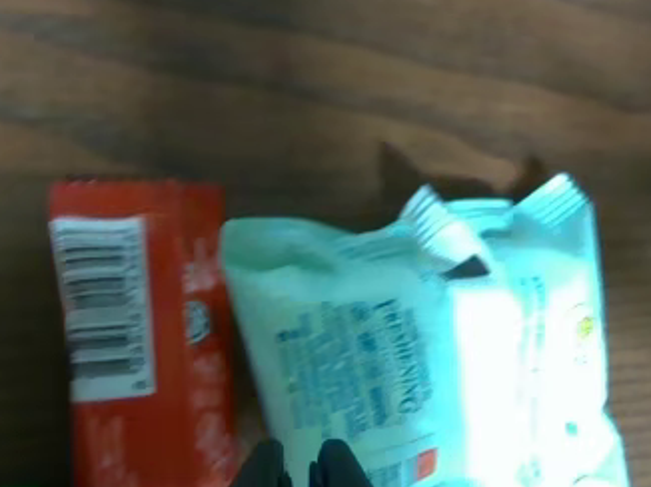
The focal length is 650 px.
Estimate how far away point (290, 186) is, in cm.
14.0
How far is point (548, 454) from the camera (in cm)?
13.2
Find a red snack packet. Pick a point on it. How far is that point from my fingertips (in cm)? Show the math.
Where the fingertips would meet: pixel (282, 474), depth ≈ 9.5 cm
Red snack packet: pixel (132, 226), depth ≈ 12.0 cm
Ahead = object depth − fingertip depth = 12.0 − 9.5 = 2.5 cm
Right of the fingertips ≈ -2.8 cm
Down from the fingertips ≈ -3.7 cm
Total distance = √(ahead² + right² + down²) = √(2.5² + (-2.8)² + (-3.7)²) = 5.3 cm
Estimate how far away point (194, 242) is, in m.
0.12
